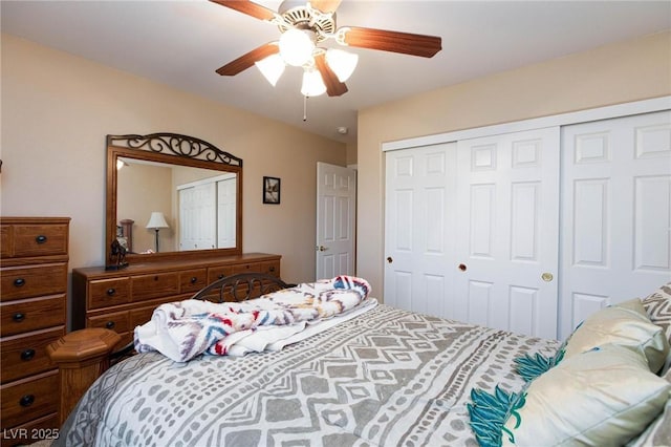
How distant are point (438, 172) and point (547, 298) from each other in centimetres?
137

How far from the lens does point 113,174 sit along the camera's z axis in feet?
8.21

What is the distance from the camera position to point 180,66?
96.9 inches

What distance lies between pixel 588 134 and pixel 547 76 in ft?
1.80

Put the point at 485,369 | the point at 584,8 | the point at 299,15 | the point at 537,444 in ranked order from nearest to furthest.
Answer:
1. the point at 537,444
2. the point at 485,369
3. the point at 299,15
4. the point at 584,8

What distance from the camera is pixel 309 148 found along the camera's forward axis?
13.9ft

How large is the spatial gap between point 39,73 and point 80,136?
1.47ft

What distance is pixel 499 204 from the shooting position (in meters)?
2.60

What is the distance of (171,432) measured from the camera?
853 millimetres

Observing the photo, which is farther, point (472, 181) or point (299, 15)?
point (472, 181)

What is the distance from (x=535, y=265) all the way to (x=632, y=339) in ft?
5.79

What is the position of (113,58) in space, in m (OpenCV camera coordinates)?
(-1.67, -1.25, 2.33)

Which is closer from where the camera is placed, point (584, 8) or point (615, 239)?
point (584, 8)

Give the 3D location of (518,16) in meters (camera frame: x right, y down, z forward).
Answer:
(1.09, -1.23, 1.84)

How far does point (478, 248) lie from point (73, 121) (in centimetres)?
338

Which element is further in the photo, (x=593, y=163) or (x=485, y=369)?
(x=593, y=163)

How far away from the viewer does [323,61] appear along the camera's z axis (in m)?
1.74

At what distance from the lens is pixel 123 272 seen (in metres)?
2.21

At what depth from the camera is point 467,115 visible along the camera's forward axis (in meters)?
2.75

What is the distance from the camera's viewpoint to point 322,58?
1.72m

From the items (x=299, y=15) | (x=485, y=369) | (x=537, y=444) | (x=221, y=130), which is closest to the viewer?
(x=537, y=444)

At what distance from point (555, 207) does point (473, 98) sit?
44.8 inches

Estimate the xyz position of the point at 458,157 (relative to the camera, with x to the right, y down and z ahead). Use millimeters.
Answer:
(1116, -593, 2795)
